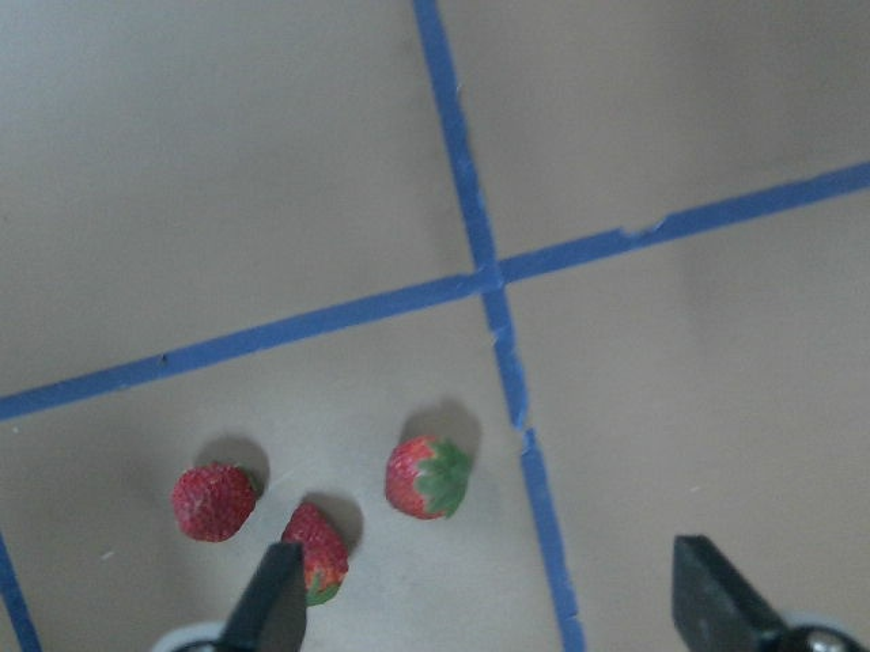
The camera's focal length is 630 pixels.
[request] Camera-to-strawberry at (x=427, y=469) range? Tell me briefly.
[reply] 9.2 inches, roughly.
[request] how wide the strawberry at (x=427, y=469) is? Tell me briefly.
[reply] 1.2 inches, roughly.
